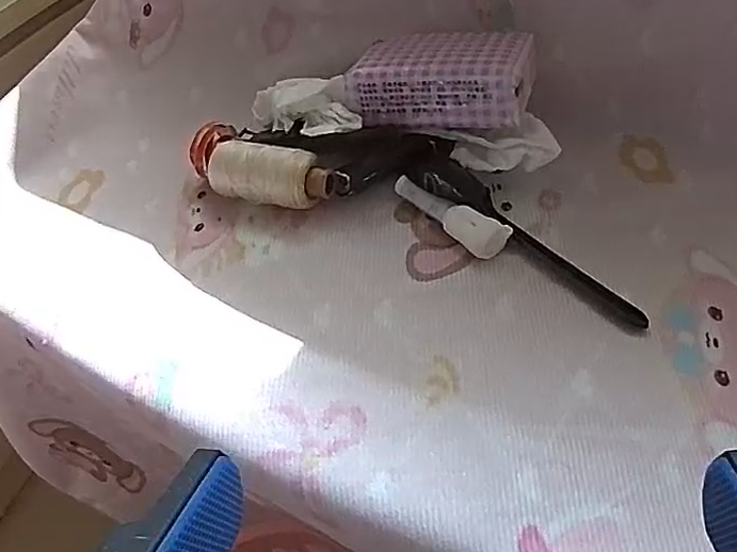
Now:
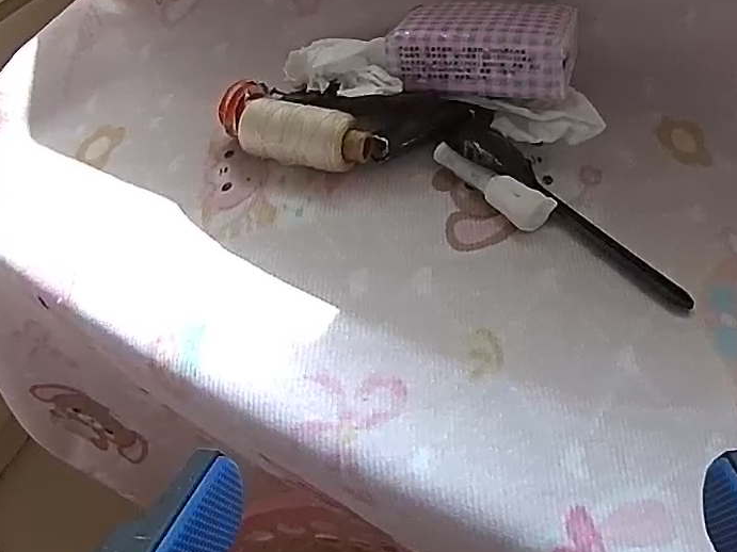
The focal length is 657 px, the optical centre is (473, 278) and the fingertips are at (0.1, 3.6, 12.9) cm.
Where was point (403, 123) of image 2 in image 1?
[365, 158]
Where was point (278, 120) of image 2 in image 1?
[245, 161]
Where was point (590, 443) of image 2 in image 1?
[543, 465]
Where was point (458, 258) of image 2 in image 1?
[417, 288]
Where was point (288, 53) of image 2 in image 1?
[255, 93]
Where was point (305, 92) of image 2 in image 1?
[271, 131]
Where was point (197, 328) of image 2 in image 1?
[170, 365]
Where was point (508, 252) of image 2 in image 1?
[466, 280]
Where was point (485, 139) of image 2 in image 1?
[445, 169]
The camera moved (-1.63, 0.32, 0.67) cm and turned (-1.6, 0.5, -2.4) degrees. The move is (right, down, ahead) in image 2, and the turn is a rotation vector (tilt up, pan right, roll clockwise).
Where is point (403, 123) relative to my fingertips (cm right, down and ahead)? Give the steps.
Match in image 1: (365, 158)
Lens distortion: small
With the camera's turn undone = (365, 158) rotated by (1.6, -0.5, 2.4) degrees = (364, 134)
Parallax in x = 364 - 403 = -39 px
Pixels from centre = 364 - 473 = -109 px
Depth = (focal length × move right - pixels from centre × move ahead) / parallax = (657 × (-1.63) - (-109) × 0.67) / (-39) = (-1070.91 - (-73.03)) / (-39) = -997.88 / (-39) = 25.6 cm
Right of the camera ≈ -2.8 cm
Down from the camera ≈ -6.2 cm
From the fingertips = (right, down, depth) - fingertips = (-2.8, -6.2, 25.6) - (0.1, 3.6, 12.9) = (-2.9, -9.8, 12.7) cm
Between the fingers? no
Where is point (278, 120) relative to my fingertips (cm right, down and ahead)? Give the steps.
Match in image 1: (245, 161)
Lens distortion: too large to triangulate
Estimated depth ≈ 24.2 cm
Right of the camera ≈ -7.6 cm
Down from the camera ≈ -6.1 cm
From the fingertips = (right, down, depth) - fingertips = (-7.6, -6.1, 24.2) - (0.1, 3.6, 12.9) = (-7.7, -9.7, 11.3) cm
Between the fingers? no
